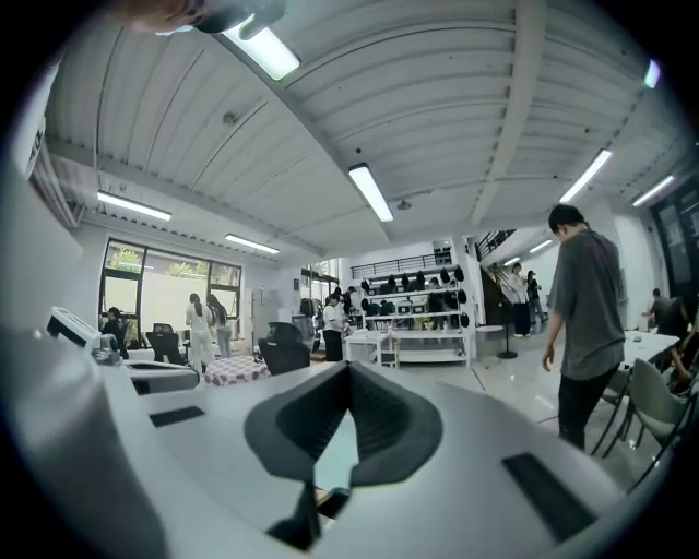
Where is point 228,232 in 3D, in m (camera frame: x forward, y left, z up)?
(2.804, 2.478, 0.948)

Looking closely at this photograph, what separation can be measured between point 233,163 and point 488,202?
3631 millimetres

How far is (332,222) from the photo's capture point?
9.889ft

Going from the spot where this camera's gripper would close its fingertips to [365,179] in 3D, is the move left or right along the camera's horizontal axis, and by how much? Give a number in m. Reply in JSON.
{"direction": "right", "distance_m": 0.145}

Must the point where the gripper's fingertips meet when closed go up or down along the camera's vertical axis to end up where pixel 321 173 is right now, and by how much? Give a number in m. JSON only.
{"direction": "up", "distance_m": 1.365}

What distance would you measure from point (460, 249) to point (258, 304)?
499.9 cm

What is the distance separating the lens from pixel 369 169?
4.638 ft

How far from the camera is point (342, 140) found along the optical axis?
137.5 centimetres

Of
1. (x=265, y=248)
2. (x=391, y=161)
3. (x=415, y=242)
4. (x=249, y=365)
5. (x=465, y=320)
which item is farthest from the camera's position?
(x=415, y=242)

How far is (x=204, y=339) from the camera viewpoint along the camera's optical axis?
2056 mm

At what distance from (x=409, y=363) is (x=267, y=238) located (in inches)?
155.82

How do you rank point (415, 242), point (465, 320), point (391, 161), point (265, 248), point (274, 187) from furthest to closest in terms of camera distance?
point (415, 242)
point (265, 248)
point (465, 320)
point (274, 187)
point (391, 161)

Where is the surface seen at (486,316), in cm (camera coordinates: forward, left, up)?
(425.0, -422.5, -116.6)

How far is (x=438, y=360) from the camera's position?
2.73 meters

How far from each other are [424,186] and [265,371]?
2.96 meters

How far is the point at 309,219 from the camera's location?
2.88 metres

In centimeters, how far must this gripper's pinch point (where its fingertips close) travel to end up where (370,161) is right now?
211.8

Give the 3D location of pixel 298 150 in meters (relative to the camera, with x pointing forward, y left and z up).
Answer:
(1.438, 0.561, 1.367)

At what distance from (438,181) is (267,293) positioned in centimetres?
460.6

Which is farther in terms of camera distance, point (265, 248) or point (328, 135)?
point (265, 248)

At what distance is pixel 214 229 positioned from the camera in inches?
104.20

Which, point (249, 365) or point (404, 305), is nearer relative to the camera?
point (249, 365)

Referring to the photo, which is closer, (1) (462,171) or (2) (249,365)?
(2) (249,365)

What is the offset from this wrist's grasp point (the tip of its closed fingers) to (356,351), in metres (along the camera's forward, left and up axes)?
(3.065, -0.106, -1.409)

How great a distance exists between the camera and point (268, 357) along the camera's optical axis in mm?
1126

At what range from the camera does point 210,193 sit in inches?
69.31

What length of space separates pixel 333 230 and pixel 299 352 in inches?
110.02
